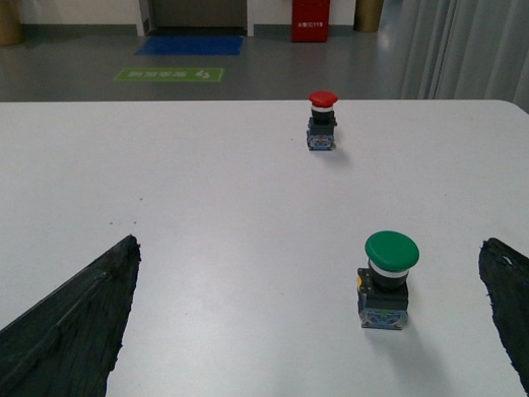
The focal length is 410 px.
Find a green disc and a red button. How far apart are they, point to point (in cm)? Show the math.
Green disc: pixel (392, 250), depth ≈ 27.1 cm
Red button: pixel (322, 97), depth ≈ 52.1 cm
Offset across the image ≈ 14.0 cm
Depth offset = 52.1 - 27.1 = 25.0 cm
Straight-line distance = √(offset across the image² + depth offset²) = √(14.0² + 25.0²) = 28.7 cm
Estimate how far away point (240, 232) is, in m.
0.41
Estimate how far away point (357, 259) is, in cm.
37.9
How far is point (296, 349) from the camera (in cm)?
30.0
